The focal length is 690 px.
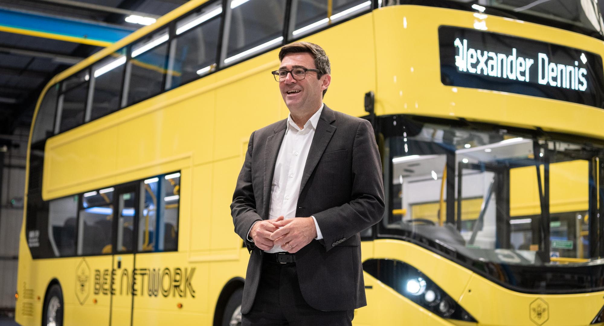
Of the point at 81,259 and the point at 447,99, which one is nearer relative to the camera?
the point at 447,99

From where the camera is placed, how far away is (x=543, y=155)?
5.16 meters

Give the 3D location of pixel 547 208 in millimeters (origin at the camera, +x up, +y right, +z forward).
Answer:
(-336, 1824, 5137)

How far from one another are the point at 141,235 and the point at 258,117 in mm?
2538

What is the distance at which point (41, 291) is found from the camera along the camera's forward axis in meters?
10.6

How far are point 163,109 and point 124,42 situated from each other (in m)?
1.81

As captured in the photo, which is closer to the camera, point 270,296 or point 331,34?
point 270,296

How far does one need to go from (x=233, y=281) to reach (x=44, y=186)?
5886 mm

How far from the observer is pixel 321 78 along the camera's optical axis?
2633 millimetres

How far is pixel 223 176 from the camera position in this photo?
262 inches

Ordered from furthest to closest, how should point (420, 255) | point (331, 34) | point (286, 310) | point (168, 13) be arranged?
point (168, 13) → point (331, 34) → point (420, 255) → point (286, 310)

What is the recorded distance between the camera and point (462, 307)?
4.54m

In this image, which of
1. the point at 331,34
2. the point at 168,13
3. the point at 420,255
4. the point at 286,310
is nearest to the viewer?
the point at 286,310

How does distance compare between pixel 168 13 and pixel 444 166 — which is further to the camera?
pixel 168 13

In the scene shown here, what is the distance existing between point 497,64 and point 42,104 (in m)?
8.70

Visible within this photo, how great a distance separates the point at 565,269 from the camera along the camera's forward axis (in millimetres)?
4938

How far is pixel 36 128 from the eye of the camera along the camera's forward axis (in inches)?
459

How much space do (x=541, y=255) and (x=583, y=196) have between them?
101cm

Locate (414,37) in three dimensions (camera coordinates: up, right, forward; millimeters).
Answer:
(916, 817, 5027)

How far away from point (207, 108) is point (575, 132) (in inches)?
140

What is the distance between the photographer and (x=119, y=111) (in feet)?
29.1

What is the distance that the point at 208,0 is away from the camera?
739 cm

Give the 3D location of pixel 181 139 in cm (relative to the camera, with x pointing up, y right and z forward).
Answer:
(26, -130, 744)
